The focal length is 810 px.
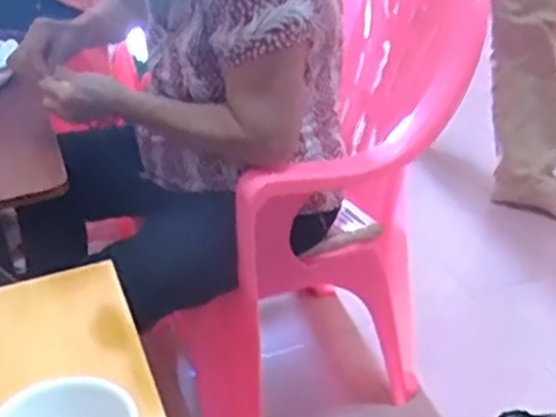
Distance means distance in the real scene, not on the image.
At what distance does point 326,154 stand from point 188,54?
9.10 inches

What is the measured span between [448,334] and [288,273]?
423mm

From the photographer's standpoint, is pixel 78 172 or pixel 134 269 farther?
pixel 78 172

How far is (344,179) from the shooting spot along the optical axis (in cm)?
104.8

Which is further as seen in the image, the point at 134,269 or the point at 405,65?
the point at 405,65

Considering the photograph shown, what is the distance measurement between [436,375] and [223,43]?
2.334 feet

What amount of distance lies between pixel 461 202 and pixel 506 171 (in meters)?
0.114

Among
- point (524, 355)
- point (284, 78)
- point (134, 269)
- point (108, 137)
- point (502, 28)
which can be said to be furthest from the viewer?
point (502, 28)

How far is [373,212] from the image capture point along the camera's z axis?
48.23 inches

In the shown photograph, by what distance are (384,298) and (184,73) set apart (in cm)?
47.0

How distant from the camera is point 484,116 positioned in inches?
72.88

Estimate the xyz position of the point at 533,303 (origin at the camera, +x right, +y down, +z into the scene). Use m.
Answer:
(0.480, 0.178, 1.555)

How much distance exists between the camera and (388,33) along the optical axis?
1259 mm

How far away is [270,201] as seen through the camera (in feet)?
3.342

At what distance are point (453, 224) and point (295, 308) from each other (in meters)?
0.451

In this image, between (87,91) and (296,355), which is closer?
(87,91)

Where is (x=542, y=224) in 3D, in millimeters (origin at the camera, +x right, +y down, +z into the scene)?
(559, 33, 1750)

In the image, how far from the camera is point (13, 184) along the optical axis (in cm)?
97.6

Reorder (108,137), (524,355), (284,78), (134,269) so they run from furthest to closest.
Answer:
1. (524,355)
2. (108,137)
3. (134,269)
4. (284,78)

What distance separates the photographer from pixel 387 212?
122.0 centimetres

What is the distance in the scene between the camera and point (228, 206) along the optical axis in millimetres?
1020

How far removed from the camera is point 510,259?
1732 millimetres

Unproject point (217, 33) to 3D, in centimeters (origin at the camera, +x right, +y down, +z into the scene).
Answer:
(-7.1, -20.4, 93.8)
